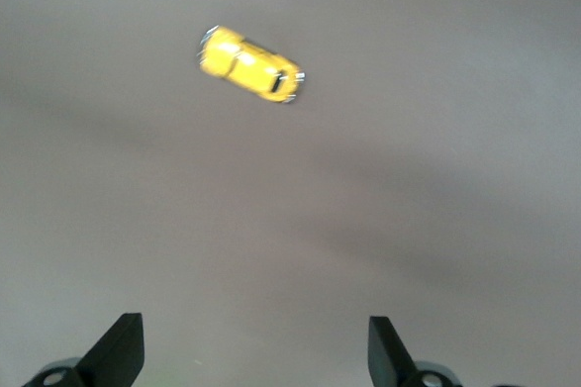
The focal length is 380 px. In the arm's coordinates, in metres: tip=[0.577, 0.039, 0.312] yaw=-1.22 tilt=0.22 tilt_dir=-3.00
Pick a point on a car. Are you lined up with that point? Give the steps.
Car: pixel (251, 65)
Going straight down, the gripper lands at: (284, 150)
Offset right in the picture ≈ -0.032 m
Offset up in the picture ≈ 0.098 m
Picture right, in the arm's axes = (cos(yaw), sin(yaw)) = (cos(-1.22), sin(-1.22)) = (0.344, -0.939)
Picture up, in the arm's axes = (-sin(yaw), cos(yaw)) = (0.939, 0.344)
Move = offset right × picture right + offset up × picture up = -0.032 × (0.344, -0.939) + 0.098 × (0.939, 0.344) = (0.081, 0.064) m
New position = tip + move = (0.577, 0.039) + (0.081, 0.064) = (0.658, 0.103) m
Distance to move = √(0.081² + 0.064²) = 0.103 m
Lined up (within 0.02 m)? 0.103 ≥ 0.02, so no
